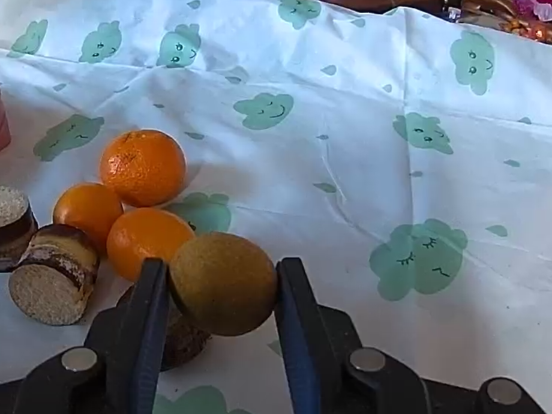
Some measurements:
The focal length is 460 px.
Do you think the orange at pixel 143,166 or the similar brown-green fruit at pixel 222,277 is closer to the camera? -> The similar brown-green fruit
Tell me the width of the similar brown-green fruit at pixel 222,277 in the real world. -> 2.5 centimeters
